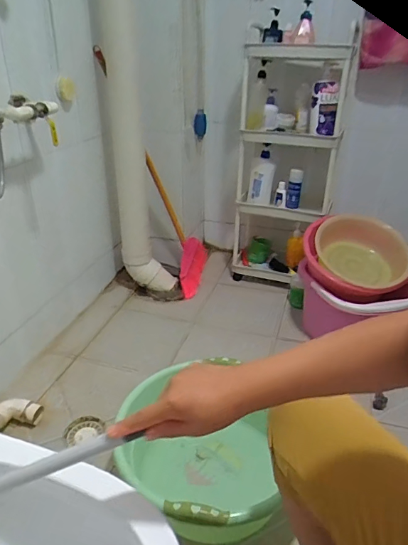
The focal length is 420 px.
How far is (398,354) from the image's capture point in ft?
1.445

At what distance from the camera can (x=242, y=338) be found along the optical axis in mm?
1406

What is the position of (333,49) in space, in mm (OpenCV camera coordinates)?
(436, -750, 1425)

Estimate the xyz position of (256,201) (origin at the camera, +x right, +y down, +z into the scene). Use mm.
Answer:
(195, -265, 1584)

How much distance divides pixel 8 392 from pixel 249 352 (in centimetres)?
71.1

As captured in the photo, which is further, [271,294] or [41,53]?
[271,294]

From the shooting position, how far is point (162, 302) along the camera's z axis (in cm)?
154.7

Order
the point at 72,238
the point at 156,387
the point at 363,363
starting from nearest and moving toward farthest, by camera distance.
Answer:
the point at 363,363 → the point at 156,387 → the point at 72,238

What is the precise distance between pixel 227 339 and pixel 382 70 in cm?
109.5

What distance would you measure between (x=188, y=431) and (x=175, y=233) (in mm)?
1288

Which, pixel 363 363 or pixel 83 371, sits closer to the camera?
pixel 363 363

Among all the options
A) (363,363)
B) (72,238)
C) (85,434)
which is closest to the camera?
(363,363)

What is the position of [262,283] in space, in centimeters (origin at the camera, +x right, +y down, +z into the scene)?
(23.1, 4.3, 166.6)

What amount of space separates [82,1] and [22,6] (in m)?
0.196

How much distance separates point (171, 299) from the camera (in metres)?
1.582

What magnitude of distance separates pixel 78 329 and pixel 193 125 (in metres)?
0.846

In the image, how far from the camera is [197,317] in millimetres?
1491

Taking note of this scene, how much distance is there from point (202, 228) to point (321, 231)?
0.660 metres

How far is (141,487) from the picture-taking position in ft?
2.516

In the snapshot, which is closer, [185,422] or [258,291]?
[185,422]

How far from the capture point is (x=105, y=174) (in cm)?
144.5

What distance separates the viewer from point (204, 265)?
1716 mm

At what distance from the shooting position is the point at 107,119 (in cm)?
136.9
